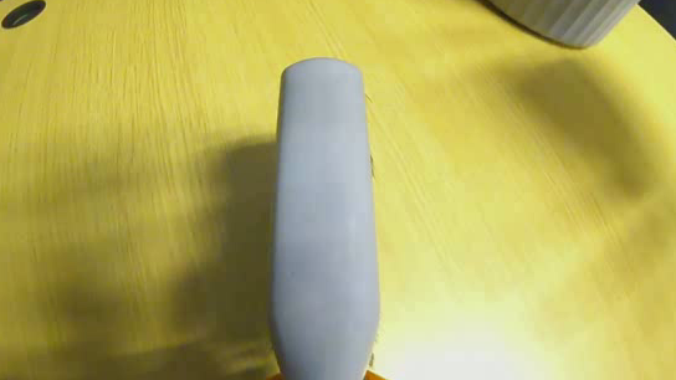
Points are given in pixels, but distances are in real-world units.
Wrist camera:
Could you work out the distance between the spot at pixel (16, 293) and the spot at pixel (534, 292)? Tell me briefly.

About 30.3 centimetres, straight-line.

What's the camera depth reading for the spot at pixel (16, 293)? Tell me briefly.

It's about 16.3 centimetres away.

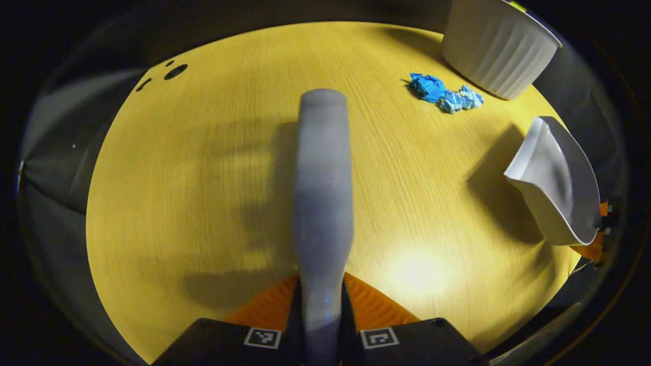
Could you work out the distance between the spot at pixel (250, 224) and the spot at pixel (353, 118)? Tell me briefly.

About 15.5 centimetres, straight-line.

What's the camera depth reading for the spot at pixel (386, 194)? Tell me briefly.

It's about 16.9 centimetres away.

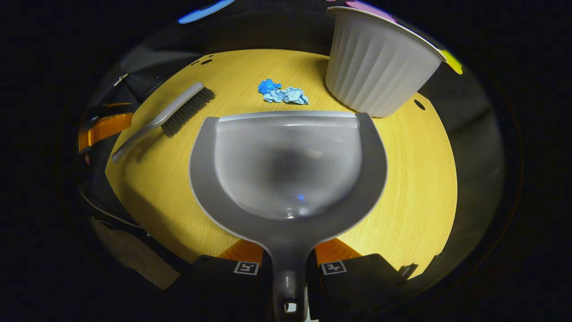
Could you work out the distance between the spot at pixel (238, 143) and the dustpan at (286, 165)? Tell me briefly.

About 6.8 centimetres, straight-line.

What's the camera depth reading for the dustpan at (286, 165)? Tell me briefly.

It's about 16.1 centimetres away.

